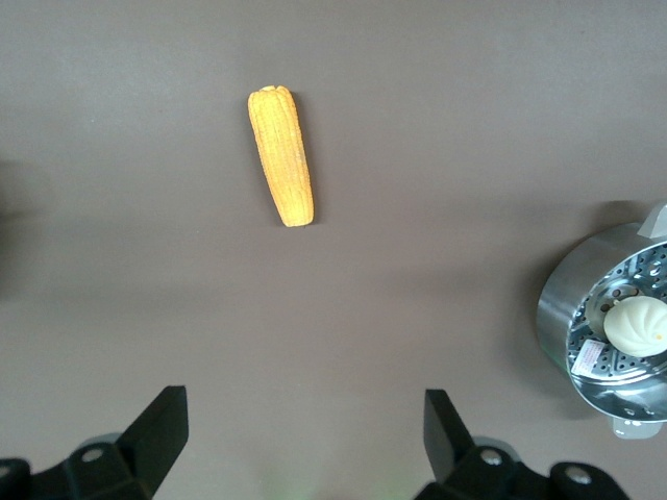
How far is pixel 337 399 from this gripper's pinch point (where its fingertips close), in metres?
0.445

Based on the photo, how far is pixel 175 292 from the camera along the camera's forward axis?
1.737ft

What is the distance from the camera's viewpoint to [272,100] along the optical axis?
0.419 m

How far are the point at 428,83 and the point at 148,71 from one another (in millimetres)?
315

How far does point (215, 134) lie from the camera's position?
0.469 meters

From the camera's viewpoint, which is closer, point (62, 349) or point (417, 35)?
point (417, 35)

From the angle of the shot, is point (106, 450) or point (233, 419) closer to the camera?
point (106, 450)

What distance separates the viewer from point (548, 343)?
1.701ft

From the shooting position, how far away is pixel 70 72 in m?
0.448

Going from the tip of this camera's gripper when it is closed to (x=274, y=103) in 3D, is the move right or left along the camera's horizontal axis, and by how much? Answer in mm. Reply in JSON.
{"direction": "left", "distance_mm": 53}

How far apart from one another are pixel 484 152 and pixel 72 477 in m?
0.480

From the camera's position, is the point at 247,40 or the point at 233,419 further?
the point at 233,419

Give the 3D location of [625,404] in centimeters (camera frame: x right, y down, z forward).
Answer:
(38.7, 20.5, 53.4)

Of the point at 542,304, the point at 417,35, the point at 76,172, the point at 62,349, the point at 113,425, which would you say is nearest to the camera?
the point at 417,35

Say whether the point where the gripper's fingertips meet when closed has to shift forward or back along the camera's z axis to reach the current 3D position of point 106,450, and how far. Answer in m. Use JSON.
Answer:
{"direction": "back", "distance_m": 0.055}

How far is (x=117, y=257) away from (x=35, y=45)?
251 millimetres

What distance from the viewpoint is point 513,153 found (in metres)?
0.477

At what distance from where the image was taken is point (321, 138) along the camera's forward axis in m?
0.471

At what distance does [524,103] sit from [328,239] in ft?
0.911

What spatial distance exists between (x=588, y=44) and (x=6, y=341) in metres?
0.821

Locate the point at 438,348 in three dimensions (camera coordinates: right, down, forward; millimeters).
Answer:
(141, 134, 556)

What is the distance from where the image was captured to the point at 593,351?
21.82 inches

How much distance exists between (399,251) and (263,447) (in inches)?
14.39

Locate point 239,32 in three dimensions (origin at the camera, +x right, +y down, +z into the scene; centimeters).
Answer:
(-10.6, -23.9, 43.6)

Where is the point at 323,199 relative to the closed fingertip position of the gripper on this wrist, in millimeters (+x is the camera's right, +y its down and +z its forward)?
(-5, -123, 329)

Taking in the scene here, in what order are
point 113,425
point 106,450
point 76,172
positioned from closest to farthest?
point 106,450 < point 76,172 < point 113,425

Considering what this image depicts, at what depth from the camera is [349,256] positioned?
0.516 m
